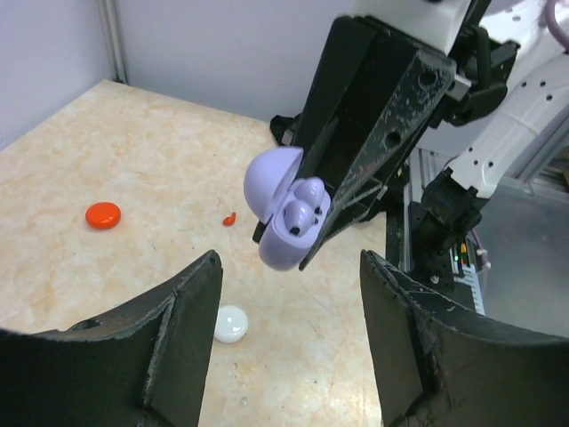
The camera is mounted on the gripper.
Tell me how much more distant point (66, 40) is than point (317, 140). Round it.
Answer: 51 centimeters
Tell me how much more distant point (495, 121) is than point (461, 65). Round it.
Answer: 20 centimeters
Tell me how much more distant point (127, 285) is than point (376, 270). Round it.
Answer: 36 centimeters
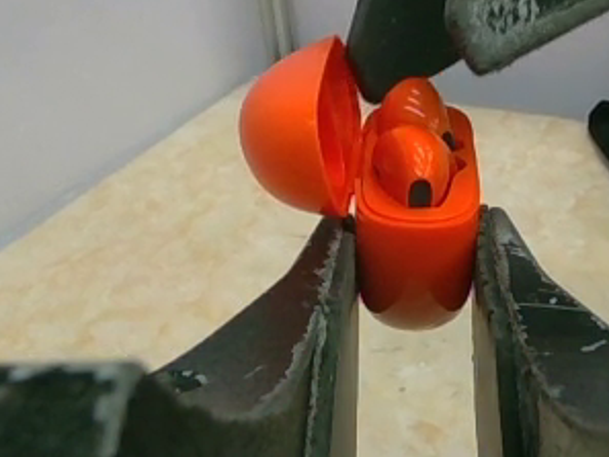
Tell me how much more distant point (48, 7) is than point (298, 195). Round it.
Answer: 61 centimeters
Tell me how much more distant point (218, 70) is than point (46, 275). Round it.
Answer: 25 centimeters
